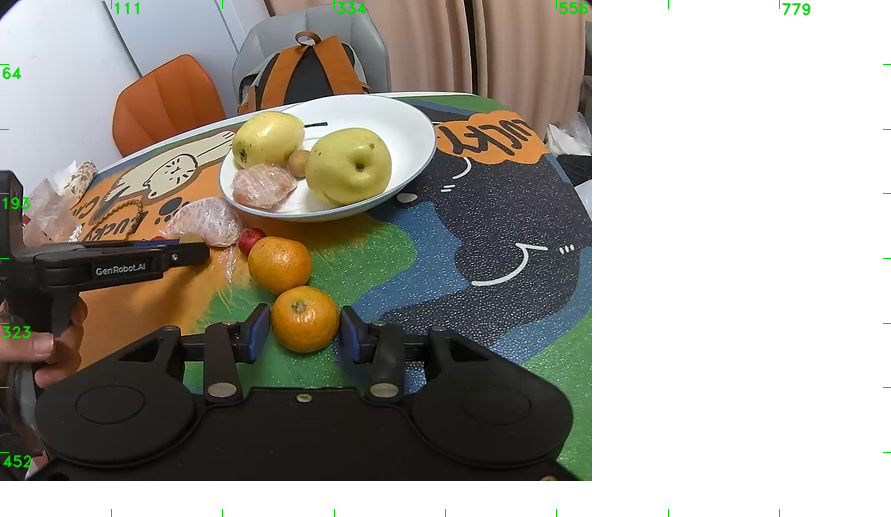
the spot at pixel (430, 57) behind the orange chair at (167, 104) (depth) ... 0.163 metres
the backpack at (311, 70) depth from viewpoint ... 0.589 metres
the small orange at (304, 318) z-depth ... 0.129 metres
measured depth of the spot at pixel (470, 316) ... 0.145 metres
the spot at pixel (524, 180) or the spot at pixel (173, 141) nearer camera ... the spot at pixel (524, 180)
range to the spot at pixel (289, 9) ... 1.012 metres
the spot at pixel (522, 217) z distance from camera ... 0.174 metres
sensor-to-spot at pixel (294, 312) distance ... 0.131 metres
